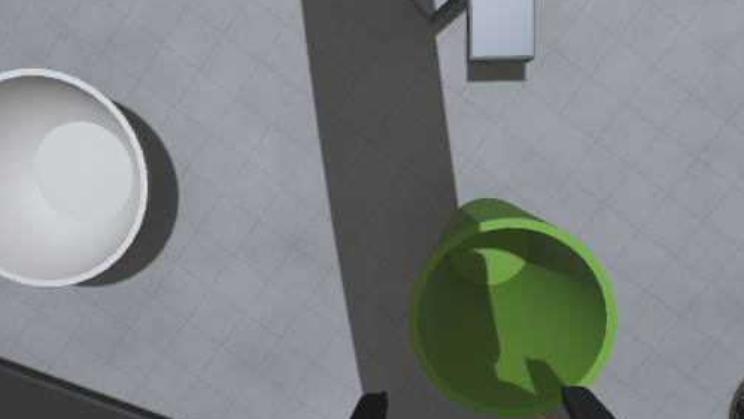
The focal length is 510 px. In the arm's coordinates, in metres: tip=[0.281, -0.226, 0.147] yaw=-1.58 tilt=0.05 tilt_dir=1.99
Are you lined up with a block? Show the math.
Block: at (501, 27)
Where the gripper would land: (460, 256)
Error right in the picture ≈ 0.019 m
Error up in the picture ≈ 0.105 m
Picture right, in the arm's axes = (cos(yaw), sin(yaw)) = (cos(-1.58), sin(-1.58)) = (-0.009, -1.000)
Picture up, in the arm's axes = (-sin(yaw), cos(yaw)) = (1.000, -0.009)
Move = error right · picture right + error up · picture up = 0.019 · (-0.009, -1.000) + 0.105 · (1.000, -0.009) = (0.105, -0.020) m
New position = tip + move = (0.281, -0.226) + (0.105, -0.020) = (0.386, -0.246) m
Length of the move = √(0.105² + (-0.020)²) = 0.107 m
Lined up (within 0.02 m)? 0.107 ≥ 0.02, so no
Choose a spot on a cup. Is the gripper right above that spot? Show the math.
Cup: at (510, 312)
Where the gripper would land: (460, 256)
Error right in the picture ≈ 0.020 m
Error up in the picture ≈ -0.017 m
Picture right, in the arm's axes = (cos(yaw), sin(yaw)) = (cos(-1.58), sin(-1.58)) = (-0.009, -1.000)
Picture up, in the arm's axes = (-sin(yaw), cos(yaw)) = (1.000, -0.009)
Move = error right · picture right + error up · picture up = 0.020 · (-0.009, -1.000) + (-0.017) · (1.000, -0.009) = (-0.017, -0.020) m
New position = tip + move = (0.281, -0.226) + (-0.017, -0.020) = (0.264, -0.246) m
Length of the move = √((-0.017)² + (-0.020)²) = 0.026 m
Lined up (within 0.02 m)? 0.026 ≥ 0.02, so no
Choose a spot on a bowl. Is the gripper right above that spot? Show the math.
Bowl: at (45, 178)
Where the gripper would land: (460, 256)
Error right in the picture ≈ -0.206 m
Error up in the picture ≈ 0.045 m
Picture right, in the arm's axes = (cos(yaw), sin(yaw)) = (cos(-1.58), sin(-1.58)) = (-0.009, -1.000)
Picture up, in the arm's axes = (-sin(yaw), cos(yaw)) = (1.000, -0.009)
Move = error right · picture right + error up · picture up = -0.206 · (-0.009, -1.000) + 0.045 · (1.000, -0.009) = (0.047, 0.206) m
New position = tip + move = (0.281, -0.226) + (0.047, 0.206) = (0.328, -0.020) m
Length of the move = √(0.047² + 0.206²) = 0.211 m
Lined up (within 0.02 m)? 0.211 ≥ 0.02, so no
